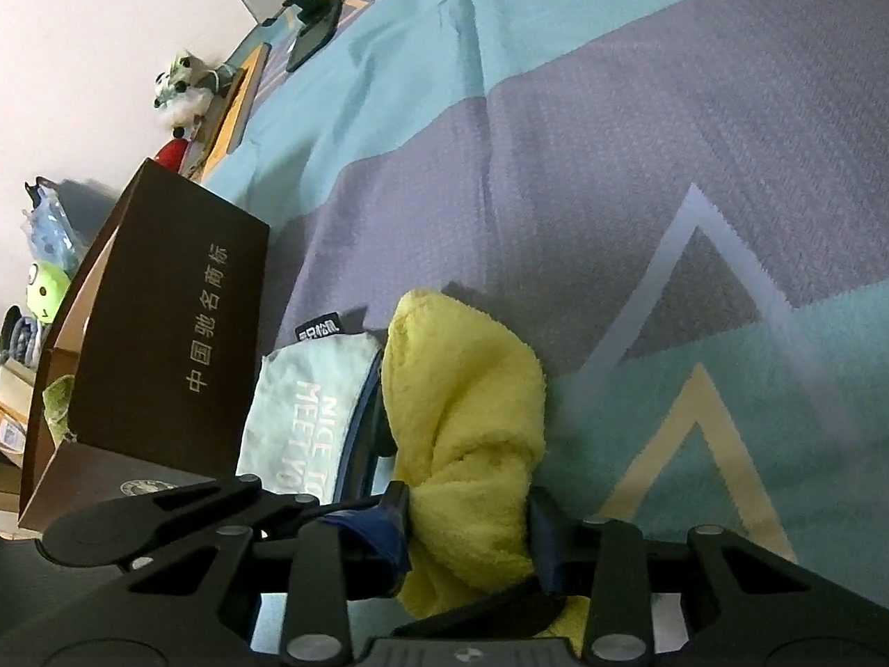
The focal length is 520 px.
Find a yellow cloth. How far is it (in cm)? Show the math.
Location: (463, 404)
Endpoints: (396, 455), (545, 444)
Size in pixels = √((545 − 396)² + (455 − 444)²) = 149 px
True size ≈ 4.5 cm
Depth = focal length × true size / size in pixels = 520 × 4.5 / 149 = 15.7 cm
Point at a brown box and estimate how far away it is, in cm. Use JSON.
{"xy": [192, 307], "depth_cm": 27.1}
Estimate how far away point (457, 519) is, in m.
0.132
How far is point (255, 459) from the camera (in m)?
0.229
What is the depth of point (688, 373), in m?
0.142
